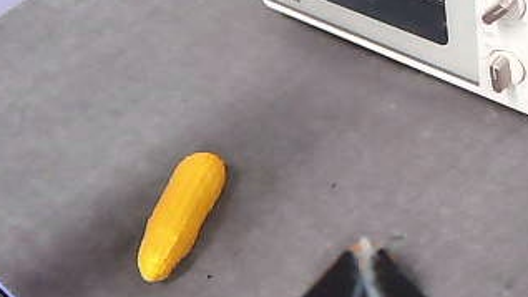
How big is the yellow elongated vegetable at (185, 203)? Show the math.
Actual size ~ 12.7 cm
Edge pixels: (145, 279), (211, 155)
Size in the image = sqrt((211 - 145)**2 + (279 - 155)**2) = 140 px
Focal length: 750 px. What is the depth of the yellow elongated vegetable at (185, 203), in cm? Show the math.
Depth = focal length * actual size / size in the image = 750 * 12.7 / 140 = 68.0 cm
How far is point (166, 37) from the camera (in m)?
0.889
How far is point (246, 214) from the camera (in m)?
0.698
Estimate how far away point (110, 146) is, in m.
0.781
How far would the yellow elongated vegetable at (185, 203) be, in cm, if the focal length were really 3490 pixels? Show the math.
Depth = focal length * actual size / size in the image = 3490 * 12.7 / 140 = 316.6 cm
